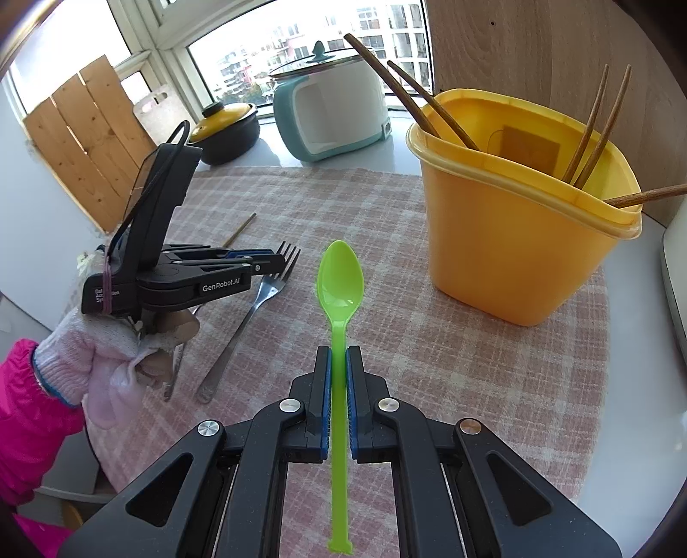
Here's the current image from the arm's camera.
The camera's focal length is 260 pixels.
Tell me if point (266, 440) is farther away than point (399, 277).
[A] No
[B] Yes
[A]

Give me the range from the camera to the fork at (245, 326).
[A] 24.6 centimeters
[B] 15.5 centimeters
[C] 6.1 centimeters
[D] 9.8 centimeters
[A]

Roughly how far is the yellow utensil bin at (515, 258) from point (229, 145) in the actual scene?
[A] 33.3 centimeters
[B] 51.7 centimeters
[B]

